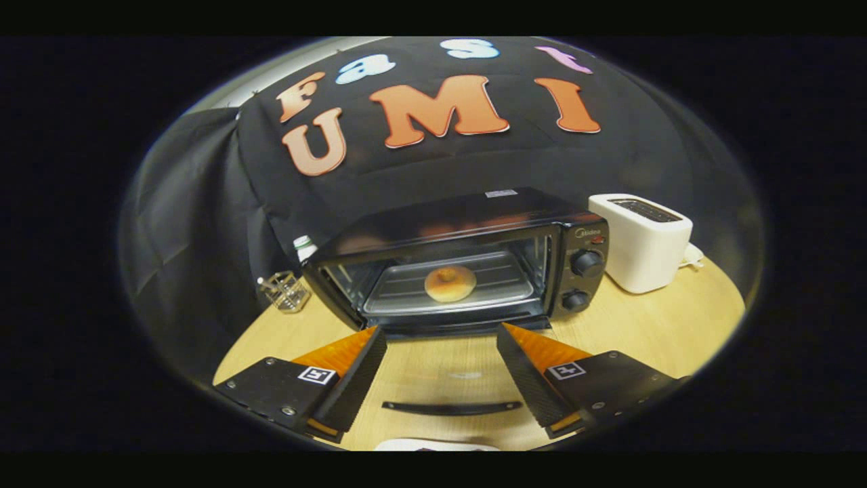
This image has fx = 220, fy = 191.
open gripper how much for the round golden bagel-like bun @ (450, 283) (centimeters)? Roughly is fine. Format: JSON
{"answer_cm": 7}
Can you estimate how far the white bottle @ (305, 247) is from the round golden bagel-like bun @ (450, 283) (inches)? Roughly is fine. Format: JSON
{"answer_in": 12}
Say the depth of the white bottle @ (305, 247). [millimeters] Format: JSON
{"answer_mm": 396}
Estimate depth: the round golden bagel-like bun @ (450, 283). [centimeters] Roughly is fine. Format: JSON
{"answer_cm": 30}
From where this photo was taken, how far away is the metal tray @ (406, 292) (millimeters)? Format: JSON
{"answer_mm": 332}
